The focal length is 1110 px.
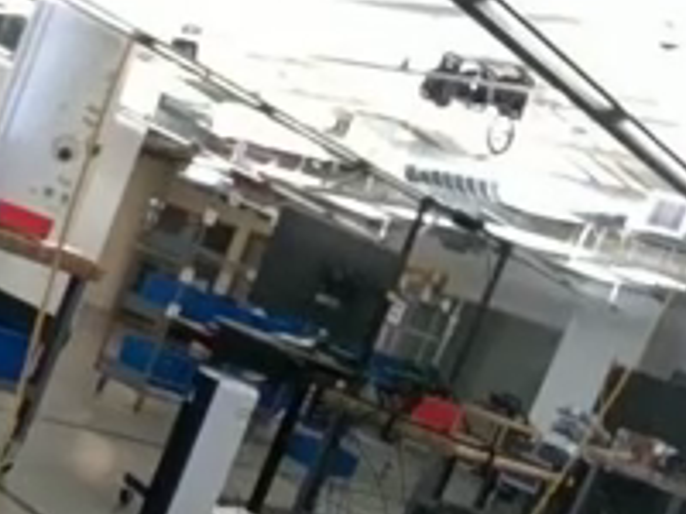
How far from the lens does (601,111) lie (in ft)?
15.167

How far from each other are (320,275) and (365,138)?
1626 mm

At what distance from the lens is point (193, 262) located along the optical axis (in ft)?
16.586

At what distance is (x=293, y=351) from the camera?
140.72 inches

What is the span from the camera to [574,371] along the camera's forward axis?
16.732 feet

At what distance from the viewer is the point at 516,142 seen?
5212 millimetres

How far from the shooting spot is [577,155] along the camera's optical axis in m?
5.187

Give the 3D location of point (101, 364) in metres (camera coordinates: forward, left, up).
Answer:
(4.975, 1.098, -0.484)

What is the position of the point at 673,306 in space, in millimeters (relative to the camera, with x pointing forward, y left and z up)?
(5104, -1325, -228)

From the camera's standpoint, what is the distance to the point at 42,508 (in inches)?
134.41

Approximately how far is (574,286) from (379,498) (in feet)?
4.158

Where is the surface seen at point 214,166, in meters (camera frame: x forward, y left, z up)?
(5.140, 0.599, 0.412)

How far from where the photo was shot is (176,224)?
507.8cm

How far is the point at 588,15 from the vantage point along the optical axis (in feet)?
14.805
